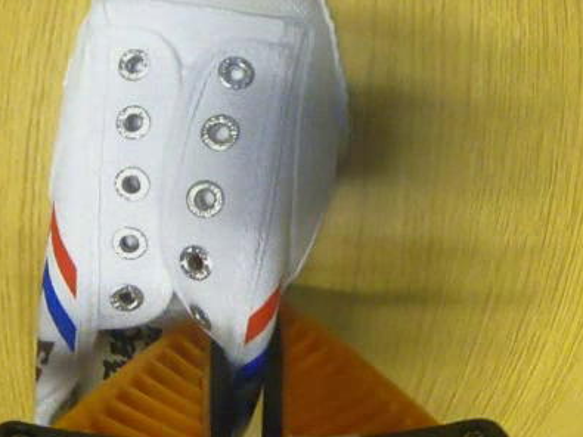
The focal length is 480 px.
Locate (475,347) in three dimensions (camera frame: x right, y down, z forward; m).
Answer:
(0.077, 0.065, 0.187)

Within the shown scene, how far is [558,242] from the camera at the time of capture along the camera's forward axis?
18.1 centimetres

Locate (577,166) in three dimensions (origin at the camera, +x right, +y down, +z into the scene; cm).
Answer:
(11.9, -1.8, 17.5)

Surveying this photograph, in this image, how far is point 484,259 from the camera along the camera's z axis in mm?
180

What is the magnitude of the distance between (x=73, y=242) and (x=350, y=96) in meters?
0.109

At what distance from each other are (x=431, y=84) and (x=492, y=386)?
0.492 feet

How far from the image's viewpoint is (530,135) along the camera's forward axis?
6.76 inches

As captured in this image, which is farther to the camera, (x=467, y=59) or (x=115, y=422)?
(x=467, y=59)

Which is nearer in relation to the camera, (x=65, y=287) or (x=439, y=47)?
(x=65, y=287)

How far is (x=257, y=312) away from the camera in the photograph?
124 millimetres

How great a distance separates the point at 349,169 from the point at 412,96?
3.8 cm

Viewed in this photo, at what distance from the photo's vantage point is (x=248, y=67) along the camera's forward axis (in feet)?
0.360

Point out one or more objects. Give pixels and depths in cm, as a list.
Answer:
- white shoe (197, 136): 11.4 cm
- round wooden bench (542, 166): 17.4 cm

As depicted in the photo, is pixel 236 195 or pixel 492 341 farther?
pixel 492 341

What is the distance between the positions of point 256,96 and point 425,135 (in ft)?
0.272

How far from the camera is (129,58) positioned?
111 millimetres

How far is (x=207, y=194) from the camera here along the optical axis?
117mm

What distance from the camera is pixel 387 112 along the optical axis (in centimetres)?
16.8
